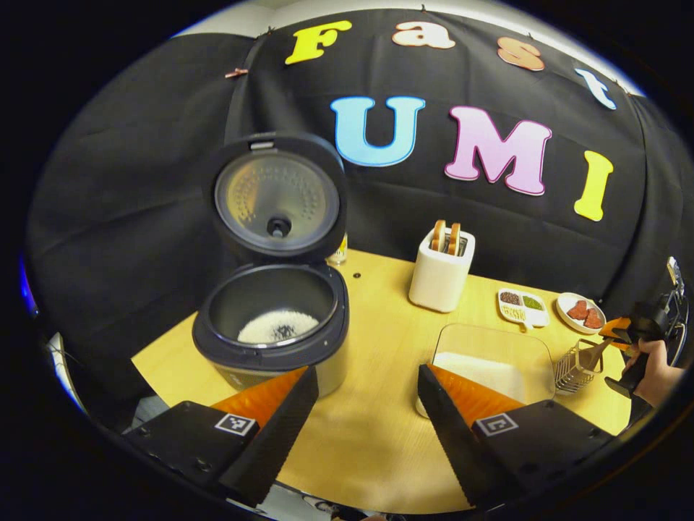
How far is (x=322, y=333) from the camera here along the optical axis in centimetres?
27.2

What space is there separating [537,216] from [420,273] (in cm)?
48.2

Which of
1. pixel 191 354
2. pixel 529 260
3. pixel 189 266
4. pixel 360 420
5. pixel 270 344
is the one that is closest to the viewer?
pixel 270 344

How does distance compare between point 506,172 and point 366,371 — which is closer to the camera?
point 366,371

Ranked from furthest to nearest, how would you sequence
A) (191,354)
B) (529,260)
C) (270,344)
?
(529,260) → (191,354) → (270,344)

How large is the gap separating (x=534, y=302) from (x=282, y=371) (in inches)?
25.44

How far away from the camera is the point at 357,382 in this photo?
1.124 feet

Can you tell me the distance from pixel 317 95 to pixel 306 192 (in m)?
0.676

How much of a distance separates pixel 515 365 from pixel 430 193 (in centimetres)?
58.9

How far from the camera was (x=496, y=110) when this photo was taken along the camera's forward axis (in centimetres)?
45.7

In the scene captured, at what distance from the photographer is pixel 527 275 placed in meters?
0.614

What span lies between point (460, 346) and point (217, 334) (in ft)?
1.278

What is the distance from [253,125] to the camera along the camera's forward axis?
77.8cm

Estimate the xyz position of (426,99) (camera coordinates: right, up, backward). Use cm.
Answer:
(23.9, 59.4, -53.8)

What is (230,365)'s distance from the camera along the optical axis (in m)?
0.219

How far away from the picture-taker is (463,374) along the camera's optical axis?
11.97 inches

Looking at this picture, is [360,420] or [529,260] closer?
[360,420]

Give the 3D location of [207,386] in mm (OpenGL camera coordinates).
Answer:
(-262, -254, -301)

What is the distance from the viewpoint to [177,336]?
1.334ft

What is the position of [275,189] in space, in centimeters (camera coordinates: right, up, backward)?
(-10.9, 12.2, -32.3)

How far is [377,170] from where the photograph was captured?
2.291ft

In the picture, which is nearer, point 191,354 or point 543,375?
point 543,375

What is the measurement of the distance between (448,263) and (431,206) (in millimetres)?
317
